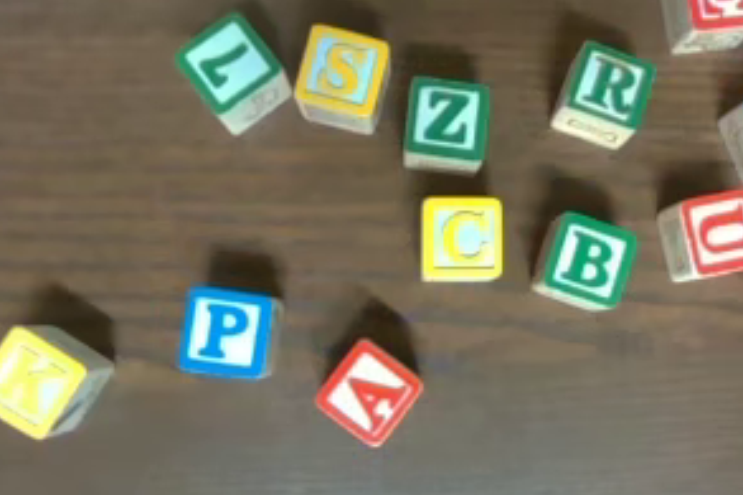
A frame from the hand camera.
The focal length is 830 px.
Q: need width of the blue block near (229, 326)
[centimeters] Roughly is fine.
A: 3cm
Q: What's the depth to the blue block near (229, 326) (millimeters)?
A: 298mm
